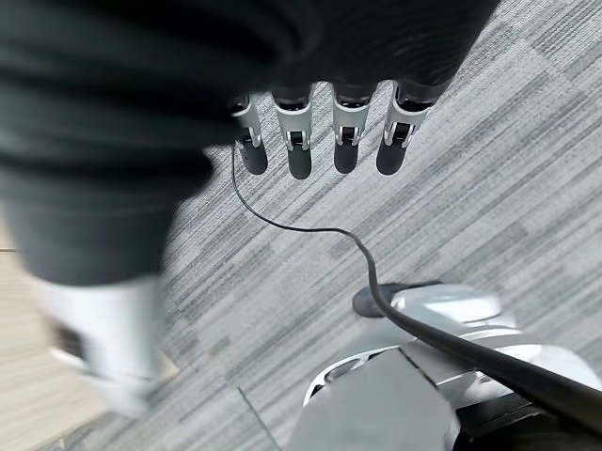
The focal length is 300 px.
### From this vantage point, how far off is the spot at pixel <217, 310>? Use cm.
71.4

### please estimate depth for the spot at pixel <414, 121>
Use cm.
13.7

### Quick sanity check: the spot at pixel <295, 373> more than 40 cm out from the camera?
Yep

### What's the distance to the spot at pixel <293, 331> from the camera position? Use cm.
65.6

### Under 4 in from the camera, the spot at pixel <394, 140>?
Nope

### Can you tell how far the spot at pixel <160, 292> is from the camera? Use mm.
78

